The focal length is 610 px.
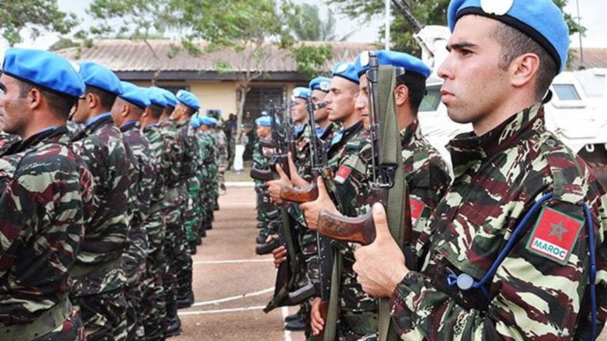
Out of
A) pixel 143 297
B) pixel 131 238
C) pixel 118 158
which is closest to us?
pixel 118 158

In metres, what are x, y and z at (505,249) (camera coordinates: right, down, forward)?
(0.49, 0.19, 1.48)

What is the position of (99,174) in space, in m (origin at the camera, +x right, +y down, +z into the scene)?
(-1.14, 0.02, 3.40)

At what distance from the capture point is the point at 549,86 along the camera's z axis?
5.58 ft

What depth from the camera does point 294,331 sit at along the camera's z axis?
18.7 feet

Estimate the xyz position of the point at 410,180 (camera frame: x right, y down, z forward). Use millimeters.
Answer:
(472, 46, 2693)

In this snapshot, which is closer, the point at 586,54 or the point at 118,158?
the point at 118,158

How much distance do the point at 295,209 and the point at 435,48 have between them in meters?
7.25

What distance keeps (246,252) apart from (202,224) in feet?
4.83

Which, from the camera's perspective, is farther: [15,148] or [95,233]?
[95,233]

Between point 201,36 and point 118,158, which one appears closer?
point 118,158

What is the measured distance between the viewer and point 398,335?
179 centimetres

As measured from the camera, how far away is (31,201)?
224cm

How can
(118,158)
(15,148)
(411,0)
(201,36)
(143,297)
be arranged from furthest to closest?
(201,36)
(411,0)
(143,297)
(118,158)
(15,148)

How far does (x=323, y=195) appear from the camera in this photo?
3086 millimetres

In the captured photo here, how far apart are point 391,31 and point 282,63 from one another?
5.78m

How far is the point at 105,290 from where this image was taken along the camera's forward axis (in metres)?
3.44

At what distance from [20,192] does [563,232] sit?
6.01 ft

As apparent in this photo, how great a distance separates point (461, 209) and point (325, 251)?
57.8 inches

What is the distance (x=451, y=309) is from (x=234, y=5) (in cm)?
2093

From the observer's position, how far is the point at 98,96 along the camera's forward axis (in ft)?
12.8

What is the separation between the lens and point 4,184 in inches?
87.7

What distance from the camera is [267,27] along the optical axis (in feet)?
71.4
